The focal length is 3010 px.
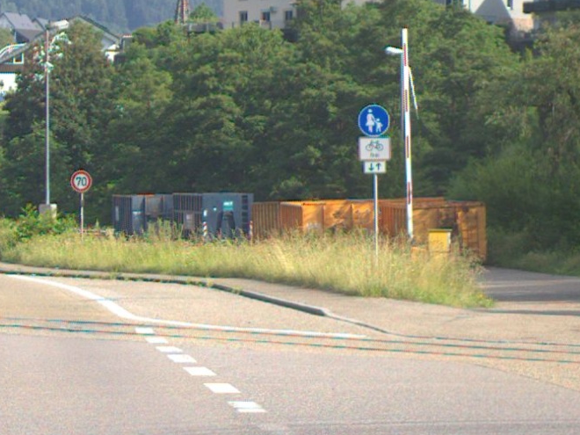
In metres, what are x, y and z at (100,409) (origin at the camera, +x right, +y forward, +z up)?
(-1.51, 23.98, -1.53)

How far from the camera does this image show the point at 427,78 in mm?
66077

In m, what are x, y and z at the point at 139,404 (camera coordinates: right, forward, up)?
(-1.23, 24.59, -1.52)

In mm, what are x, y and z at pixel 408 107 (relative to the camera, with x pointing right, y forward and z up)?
(2252, 57962, 2096)

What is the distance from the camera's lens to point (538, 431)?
72.4ft

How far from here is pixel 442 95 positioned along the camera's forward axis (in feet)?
190

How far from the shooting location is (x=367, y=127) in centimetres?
5804

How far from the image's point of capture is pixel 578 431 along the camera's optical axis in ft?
72.7

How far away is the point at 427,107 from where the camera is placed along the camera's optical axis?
5800 cm

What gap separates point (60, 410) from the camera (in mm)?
24006

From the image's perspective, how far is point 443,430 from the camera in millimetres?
22040

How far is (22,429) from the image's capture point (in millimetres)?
21764
